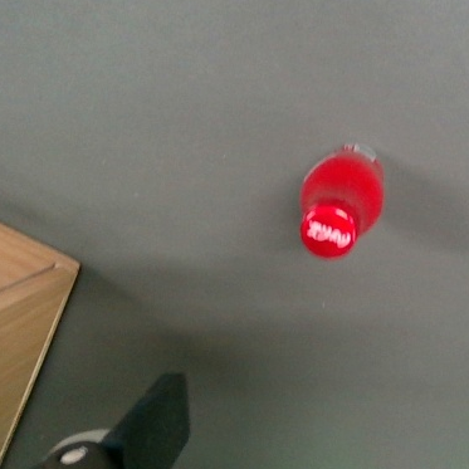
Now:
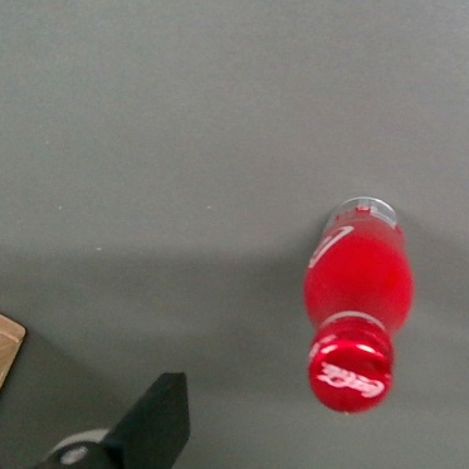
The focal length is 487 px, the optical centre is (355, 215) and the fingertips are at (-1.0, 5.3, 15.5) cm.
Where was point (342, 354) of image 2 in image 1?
[323, 216]
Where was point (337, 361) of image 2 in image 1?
[319, 219]
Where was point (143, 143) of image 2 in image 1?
[169, 106]
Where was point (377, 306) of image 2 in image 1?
[352, 196]
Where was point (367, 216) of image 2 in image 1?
[351, 151]
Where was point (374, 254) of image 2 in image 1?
[351, 168]
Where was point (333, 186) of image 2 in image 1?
[325, 135]
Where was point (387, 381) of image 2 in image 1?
[354, 236]
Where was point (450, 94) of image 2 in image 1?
[418, 54]
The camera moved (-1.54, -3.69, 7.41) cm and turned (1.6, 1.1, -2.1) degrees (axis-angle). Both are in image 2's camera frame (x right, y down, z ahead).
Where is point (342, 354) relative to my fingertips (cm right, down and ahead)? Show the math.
Same point in image 1: (323, 216)
Lens distortion: small
Corrected for the turn = (323, 216) rotated by (-1.6, -1.1, 2.1) degrees = (313, 228)
Disparity in y = 228 − 354 = -126 px
Pixels from centre = 228 − 215 = 13 px
Depth = (focal length × move down − pixels from centre × move ahead) / disparity = (487 × (-3.69) − 13 × 7.41) / (-126) = (-1797.03 − 96.33) / (-126) = -1893.36 / (-126) = 15.0 cm
Right of the camera = (x − centre x) × depth / focal length = (342 − 355) × 15.0 / 487 = -0.4 cm
Down from the camera = (y − centre y) × depth / focal length = (354 − 215) × 15.0 / 487 = 4.3 cm
From the fingertips = (right, down, depth) − fingertips = (-0.4, 4.3, 15.0) − (-1.0, 5.3, 15.5) = (0.6, -1.0, -0.5) cm
Is that point where the fingertips would close? maybe
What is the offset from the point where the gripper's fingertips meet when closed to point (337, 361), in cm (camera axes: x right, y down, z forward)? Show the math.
Same point in image 1: (319, 219)
Lens distortion: small
Corrected for the turn = (319, 219) rotated by (-1.6, -1.1, 2.1) degrees = (309, 231)
Disparity in y = 231 − 361 = -130 px
Pixels from centre = 231 − 215 = 16 px
Depth = (focal length × move down − pixels from centre × move ahead) / disparity = (487 × (-3.69) − 16 × 7.41) / (-130) = (-1797.03 − 118.56) / (-130) = -1915.59 / (-130) = 14.7 cm
Right of the camera = (x − centre x) × depth / focal length = (337 − 355) × 14.7 / 487 = -0.5 cm
Down from the camera = (y − centre y) × depth / focal length = (361 − 215) × 14.7 / 487 = 4.4 cm
From the fingertips = (right, down, depth) − fingertips = (-0.5, 4.4, 14.7) − (-1.0, 5.3, 15.5) = (0.5, -0.9, -0.8) cm
Is that point where the fingertips would close? yes
